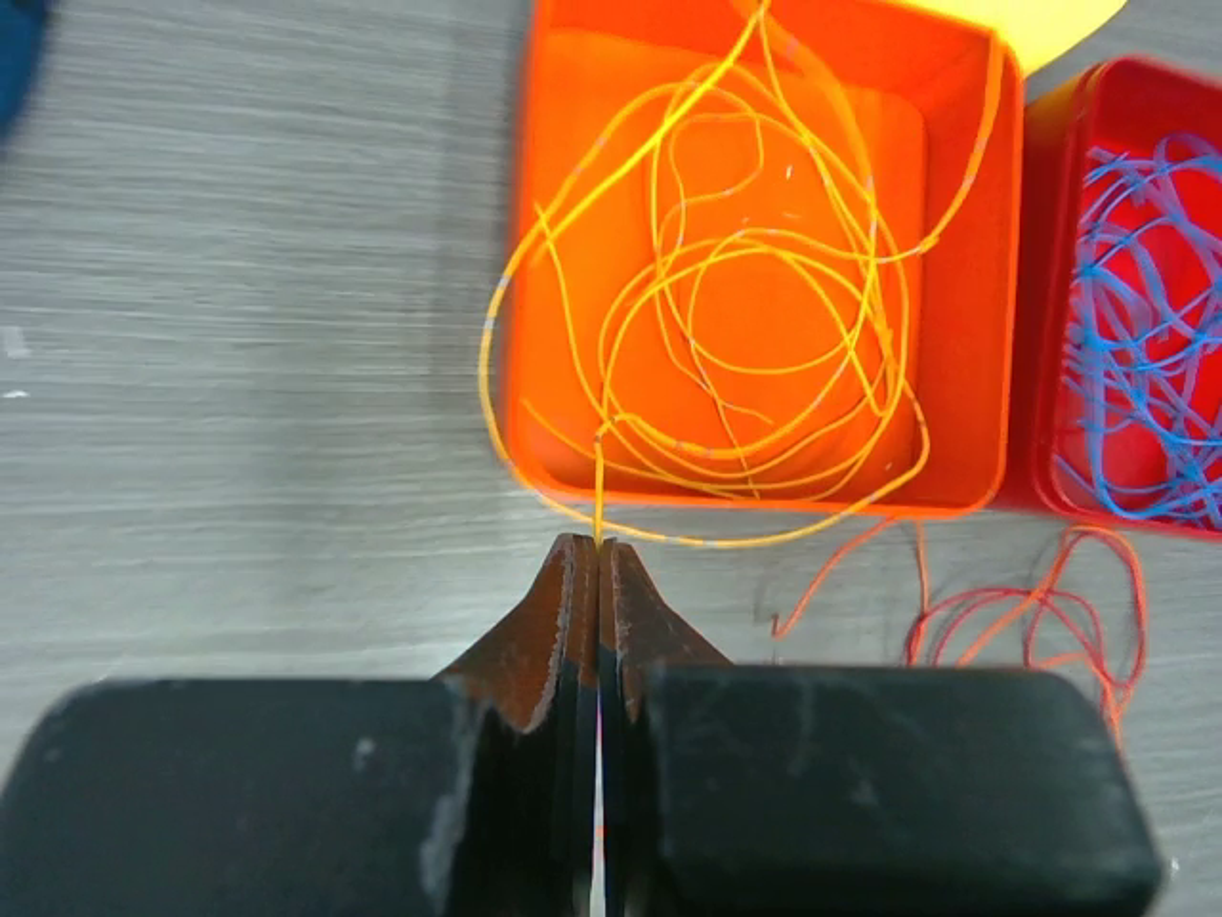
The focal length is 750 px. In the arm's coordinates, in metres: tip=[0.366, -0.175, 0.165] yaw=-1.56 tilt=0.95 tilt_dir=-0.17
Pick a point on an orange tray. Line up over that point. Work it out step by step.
Orange tray: pixel (909, 65)
Where the gripper would land: (508, 527)
Error right in the picture ~ 0.158 m
Error up in the picture ~ 0.187 m
Picture right, in the arm's axes = (cos(yaw), sin(yaw)) = (cos(-1.56), sin(-1.56)) = (0.011, -1.000)
Picture up, in the arm's axes = (-sin(yaw), cos(yaw)) = (1.000, 0.011)
Move = error right * picture right + error up * picture up = 0.158 * (0.011, -1.000) + 0.187 * (1.000, 0.011) = (0.189, -0.156) m
Goal = tip + move = (0.366, -0.175) + (0.189, -0.156) = (0.555, -0.331) m
Length of the move = sqrt(0.189**2 + (-0.156)**2) = 0.245 m
Lined up before moving (within 0.02 m)? 0.245 >= 0.02, so no
